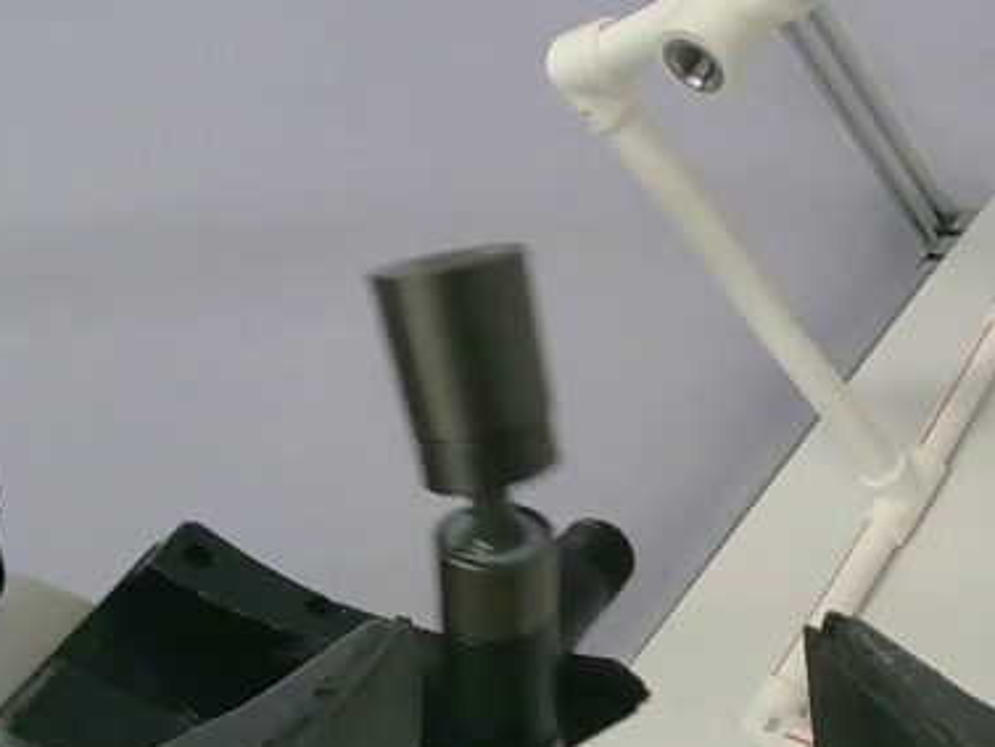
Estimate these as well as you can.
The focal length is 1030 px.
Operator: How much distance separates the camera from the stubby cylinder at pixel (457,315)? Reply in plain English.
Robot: In camera coordinates, the stubby cylinder at pixel (457,315) has a depth of 17.0 centimetres.
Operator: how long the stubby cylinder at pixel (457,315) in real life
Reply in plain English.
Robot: The maximum extent of the stubby cylinder at pixel (457,315) is roughly 4.2 centimetres.
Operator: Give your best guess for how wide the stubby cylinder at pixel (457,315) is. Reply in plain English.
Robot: To grasp the stubby cylinder at pixel (457,315), the gripper must open about 2.4 centimetres.
